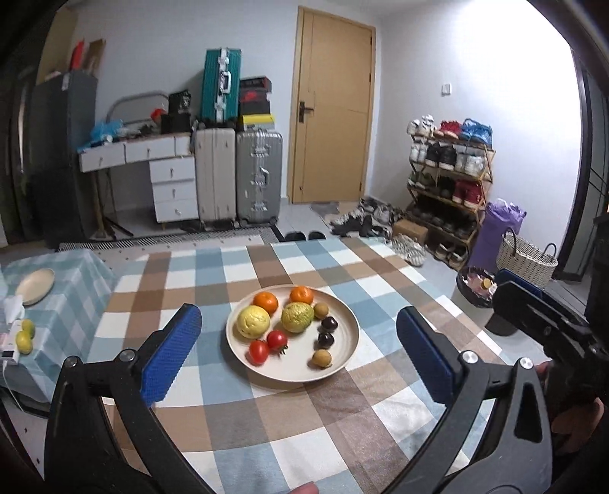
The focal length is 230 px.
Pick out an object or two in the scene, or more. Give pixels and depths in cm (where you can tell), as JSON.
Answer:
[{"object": "small plate", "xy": [35, 286]}, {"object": "yellow guava", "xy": [253, 321], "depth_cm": 30.8}, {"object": "green guava", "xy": [297, 317], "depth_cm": 32.5}, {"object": "shoe rack", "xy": [449, 179], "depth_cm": 144.2}, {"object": "checked table", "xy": [267, 418], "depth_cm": 21.3}, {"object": "beige plate", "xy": [345, 353], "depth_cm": 30.2}]

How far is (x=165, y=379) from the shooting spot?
0.218 ft

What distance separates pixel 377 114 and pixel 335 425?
111.11 inches

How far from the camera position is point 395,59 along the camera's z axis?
6.003 ft

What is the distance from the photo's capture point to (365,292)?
0.452 m

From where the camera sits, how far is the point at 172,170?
1461mm

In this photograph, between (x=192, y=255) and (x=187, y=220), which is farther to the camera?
(x=187, y=220)

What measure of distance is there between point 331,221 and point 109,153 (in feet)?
6.161

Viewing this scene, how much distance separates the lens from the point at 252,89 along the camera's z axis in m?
1.562

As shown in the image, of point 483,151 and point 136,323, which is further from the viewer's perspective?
point 483,151

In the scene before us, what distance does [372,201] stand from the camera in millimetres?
2459

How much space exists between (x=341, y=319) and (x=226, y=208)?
1.549 meters

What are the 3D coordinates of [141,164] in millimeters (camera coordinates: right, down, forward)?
(-1412, -665, 1690)

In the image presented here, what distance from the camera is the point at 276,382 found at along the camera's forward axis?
26.3 centimetres

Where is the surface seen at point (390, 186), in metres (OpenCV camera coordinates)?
(0.999, -0.556, 2.358)

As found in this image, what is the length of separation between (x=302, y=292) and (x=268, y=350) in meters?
0.122

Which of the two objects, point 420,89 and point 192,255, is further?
point 420,89

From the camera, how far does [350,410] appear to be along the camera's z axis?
0.226m
